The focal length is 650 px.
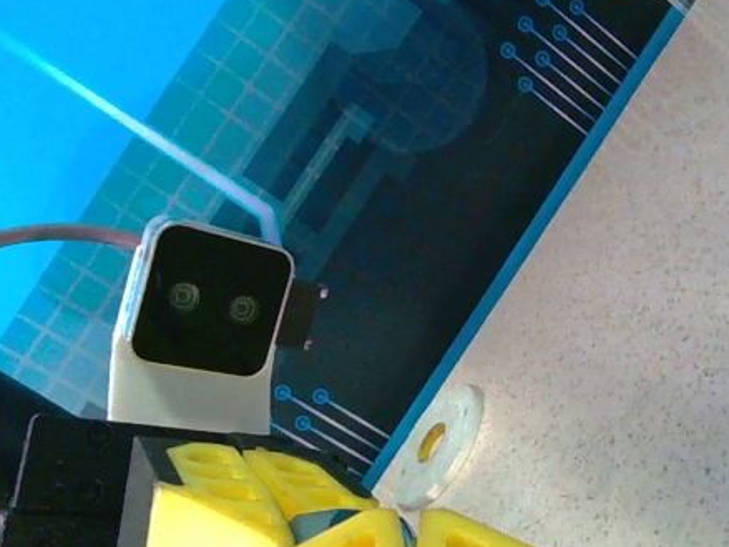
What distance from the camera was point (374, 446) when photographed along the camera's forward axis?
75.4cm

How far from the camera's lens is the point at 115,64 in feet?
2.244

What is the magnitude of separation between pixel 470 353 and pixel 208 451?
20.56 inches

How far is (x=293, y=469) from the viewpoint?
0.545 ft

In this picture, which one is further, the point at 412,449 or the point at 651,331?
the point at 412,449

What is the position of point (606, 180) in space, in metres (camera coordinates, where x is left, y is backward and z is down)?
(-0.235, -0.621, -0.090)

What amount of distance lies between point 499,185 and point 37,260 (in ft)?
1.659

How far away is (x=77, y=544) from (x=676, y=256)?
1.337ft

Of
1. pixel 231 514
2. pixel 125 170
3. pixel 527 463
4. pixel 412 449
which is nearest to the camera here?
pixel 231 514

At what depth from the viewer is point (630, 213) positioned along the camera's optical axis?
21.24 inches

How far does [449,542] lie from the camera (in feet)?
0.258

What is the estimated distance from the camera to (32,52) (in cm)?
67.1

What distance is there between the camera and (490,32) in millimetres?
742

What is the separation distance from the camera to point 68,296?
2.273ft

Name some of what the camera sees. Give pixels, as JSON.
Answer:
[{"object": "white ring", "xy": [434, 443]}]

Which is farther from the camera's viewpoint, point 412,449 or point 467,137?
point 467,137

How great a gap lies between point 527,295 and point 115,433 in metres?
0.503

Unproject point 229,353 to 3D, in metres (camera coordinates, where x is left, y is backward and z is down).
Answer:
(0.041, -0.200, 0.024)
